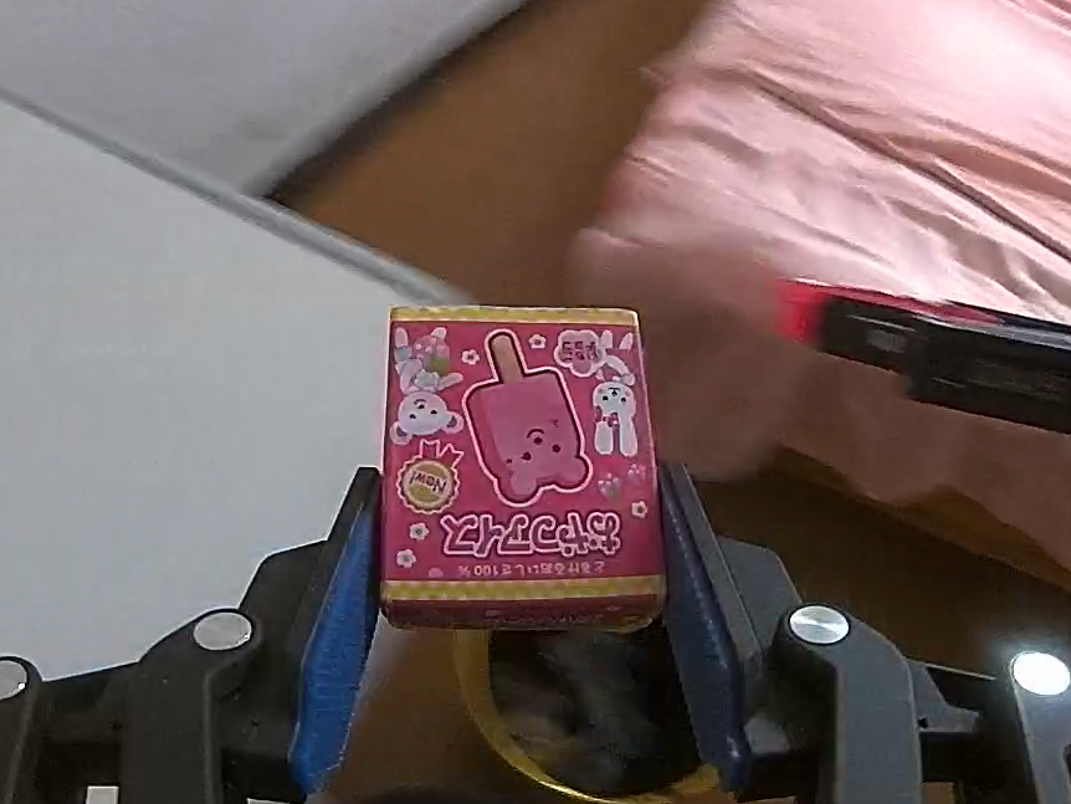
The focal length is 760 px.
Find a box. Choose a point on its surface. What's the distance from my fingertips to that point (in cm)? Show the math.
Where the fingertips would meet: at (509, 495), depth ≈ 13.1 cm
Box: at (518, 512), depth ≈ 11.2 cm
Ahead = object depth - fingertip depth = 11.2 - 13.1 = -1.9 cm
Right of the fingertips ≈ 0.1 cm
Down from the fingertips ≈ -0.2 cm
Total distance = √(ahead² + right² + down²) = √((-1.9)² + 0.1² + (-0.2)²) = 1.9 cm
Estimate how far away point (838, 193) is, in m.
0.733
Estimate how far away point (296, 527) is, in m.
0.175
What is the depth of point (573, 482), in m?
0.115
